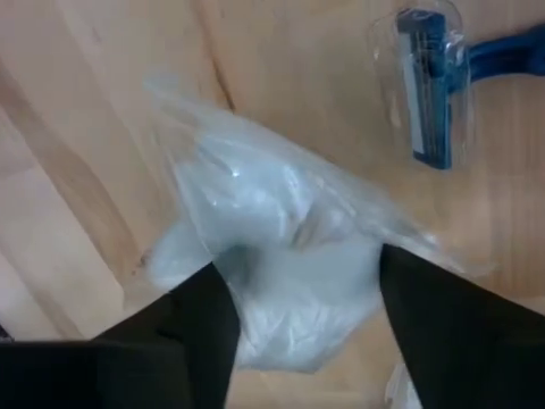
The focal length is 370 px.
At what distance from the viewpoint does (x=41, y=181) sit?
145 mm

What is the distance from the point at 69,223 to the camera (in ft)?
0.500

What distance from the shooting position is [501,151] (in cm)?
9.5

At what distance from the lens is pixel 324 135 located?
0.349ft

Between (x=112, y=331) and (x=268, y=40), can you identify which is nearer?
(x=112, y=331)

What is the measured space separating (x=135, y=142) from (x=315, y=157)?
61 mm

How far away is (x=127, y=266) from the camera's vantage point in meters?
0.156

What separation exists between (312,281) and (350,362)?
0.060 meters

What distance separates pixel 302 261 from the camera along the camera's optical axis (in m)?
0.109

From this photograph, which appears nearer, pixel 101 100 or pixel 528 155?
pixel 528 155

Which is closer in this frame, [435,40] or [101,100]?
[435,40]

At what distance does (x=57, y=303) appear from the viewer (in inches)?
7.20

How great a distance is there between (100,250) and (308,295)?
93 mm

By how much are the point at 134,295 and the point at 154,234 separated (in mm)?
39

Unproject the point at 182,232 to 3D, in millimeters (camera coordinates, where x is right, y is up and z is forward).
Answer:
(-31, -9, 127)

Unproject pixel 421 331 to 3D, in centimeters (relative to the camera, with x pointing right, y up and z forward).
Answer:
(3.5, -2.9, 8.5)

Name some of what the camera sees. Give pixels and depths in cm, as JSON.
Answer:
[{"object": "blue razor", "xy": [514, 68], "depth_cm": 8.3}, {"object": "white packet", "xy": [266, 273], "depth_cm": 11.1}]

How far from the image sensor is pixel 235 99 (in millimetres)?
108
